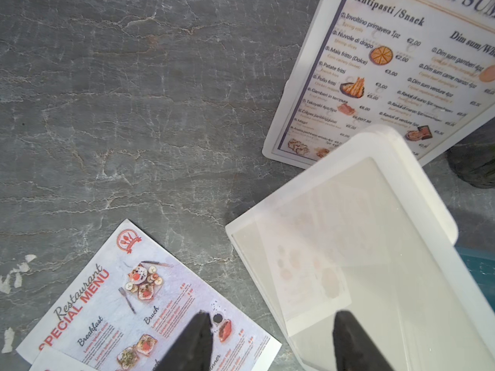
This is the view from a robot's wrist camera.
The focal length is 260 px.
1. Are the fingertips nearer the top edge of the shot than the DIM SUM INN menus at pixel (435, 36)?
No.
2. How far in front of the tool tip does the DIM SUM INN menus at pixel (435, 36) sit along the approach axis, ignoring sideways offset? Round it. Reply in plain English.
Still 13 centimeters.
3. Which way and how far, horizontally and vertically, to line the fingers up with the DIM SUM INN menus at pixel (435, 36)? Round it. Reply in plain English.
Roughly 11 centimeters to the right and 9 centimeters up.
